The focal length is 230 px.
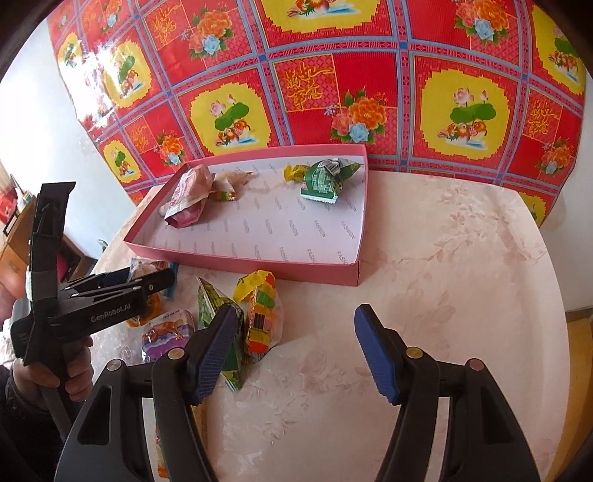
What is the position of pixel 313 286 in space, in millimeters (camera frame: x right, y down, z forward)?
(13, 30, 178)

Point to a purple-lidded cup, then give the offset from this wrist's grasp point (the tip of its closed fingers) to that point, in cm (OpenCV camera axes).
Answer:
(162,337), offset (-11.2, 3.7, 2.5)

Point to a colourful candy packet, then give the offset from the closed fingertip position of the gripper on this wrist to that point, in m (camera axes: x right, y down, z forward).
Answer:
[259,311], offset (-0.024, 0.002, 0.003)

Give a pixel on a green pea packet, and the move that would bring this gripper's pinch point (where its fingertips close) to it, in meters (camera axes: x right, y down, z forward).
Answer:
(208, 300), offset (-0.058, -0.003, 0.007)

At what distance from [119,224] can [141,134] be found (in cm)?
47.1

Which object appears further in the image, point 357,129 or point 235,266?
point 357,129

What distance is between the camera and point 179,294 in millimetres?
199

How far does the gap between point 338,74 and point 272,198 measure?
160 millimetres

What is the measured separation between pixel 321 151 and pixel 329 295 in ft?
0.594

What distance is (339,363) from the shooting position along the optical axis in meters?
0.136

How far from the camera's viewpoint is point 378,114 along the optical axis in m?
0.207

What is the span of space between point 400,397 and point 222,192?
10.79 inches

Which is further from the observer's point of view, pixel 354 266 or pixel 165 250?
pixel 165 250

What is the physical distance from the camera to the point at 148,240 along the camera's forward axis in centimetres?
26.4

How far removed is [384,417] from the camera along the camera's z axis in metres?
0.106

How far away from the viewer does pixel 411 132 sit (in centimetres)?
21.1

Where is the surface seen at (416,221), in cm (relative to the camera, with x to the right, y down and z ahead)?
(11.4, -2.6, 19.6)

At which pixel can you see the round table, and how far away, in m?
[444, 259], 0.163 m

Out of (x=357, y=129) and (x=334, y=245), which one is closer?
(x=334, y=245)

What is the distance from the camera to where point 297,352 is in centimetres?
14.7

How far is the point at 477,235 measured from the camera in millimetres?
166
